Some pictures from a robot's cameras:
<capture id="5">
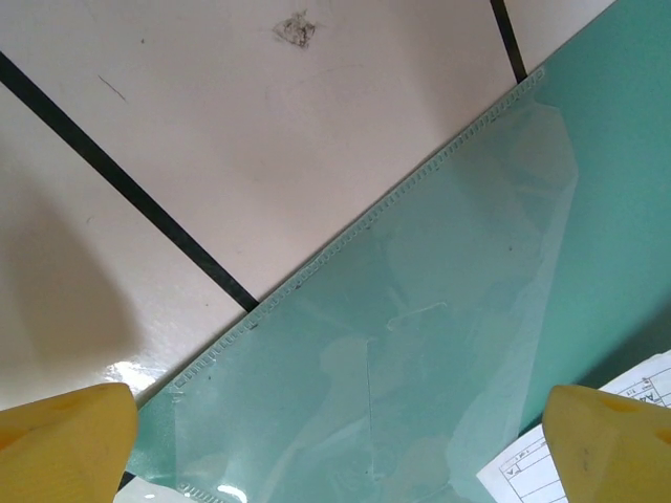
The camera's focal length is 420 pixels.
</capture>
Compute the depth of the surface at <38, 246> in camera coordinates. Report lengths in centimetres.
8.8 cm
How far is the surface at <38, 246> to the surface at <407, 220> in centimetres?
9.2 cm
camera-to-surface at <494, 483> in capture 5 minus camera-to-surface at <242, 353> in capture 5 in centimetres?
7.8 cm
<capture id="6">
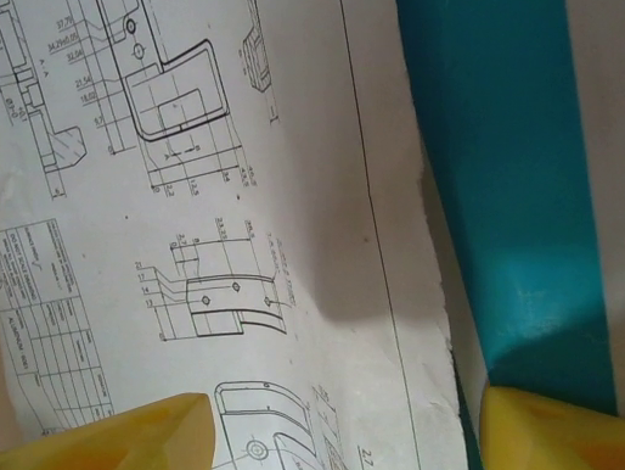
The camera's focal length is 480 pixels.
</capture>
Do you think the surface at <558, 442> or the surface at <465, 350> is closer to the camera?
the surface at <558, 442>
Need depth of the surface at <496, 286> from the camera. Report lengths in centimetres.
8.5 cm
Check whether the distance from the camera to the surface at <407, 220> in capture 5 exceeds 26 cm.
no
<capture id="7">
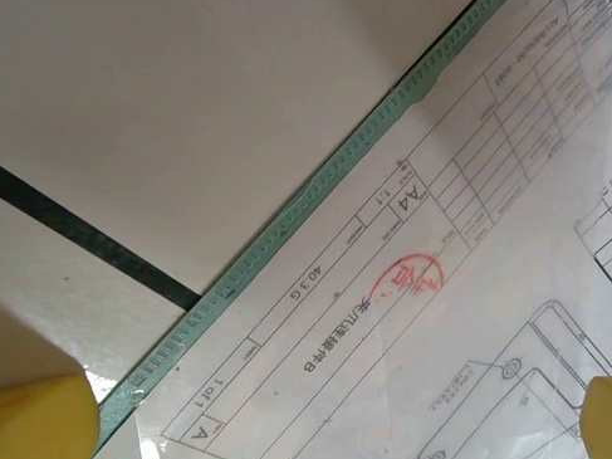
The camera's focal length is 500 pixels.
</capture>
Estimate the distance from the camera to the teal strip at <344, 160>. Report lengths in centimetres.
10.3 cm
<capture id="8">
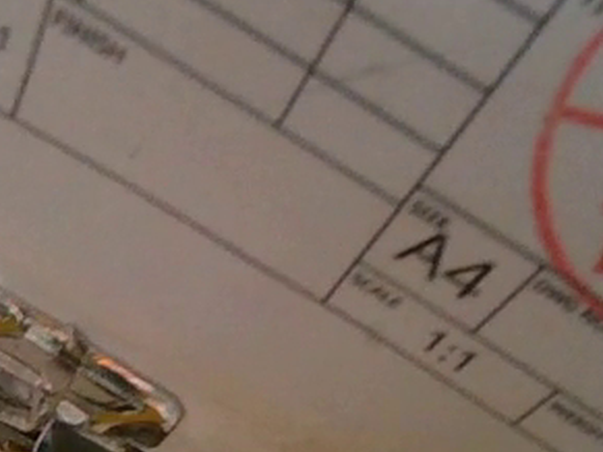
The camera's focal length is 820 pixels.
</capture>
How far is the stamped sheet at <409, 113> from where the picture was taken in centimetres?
4.8 cm
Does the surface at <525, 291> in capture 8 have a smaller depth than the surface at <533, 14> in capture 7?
yes
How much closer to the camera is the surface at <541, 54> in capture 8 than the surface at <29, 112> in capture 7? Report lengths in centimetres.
2.9 cm
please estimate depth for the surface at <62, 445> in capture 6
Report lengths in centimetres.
7.2 cm
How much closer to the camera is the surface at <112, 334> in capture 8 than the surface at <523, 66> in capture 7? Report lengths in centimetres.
5.2 cm
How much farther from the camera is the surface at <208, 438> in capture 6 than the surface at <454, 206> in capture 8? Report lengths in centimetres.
4.1 cm
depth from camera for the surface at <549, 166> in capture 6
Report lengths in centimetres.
7.4 cm
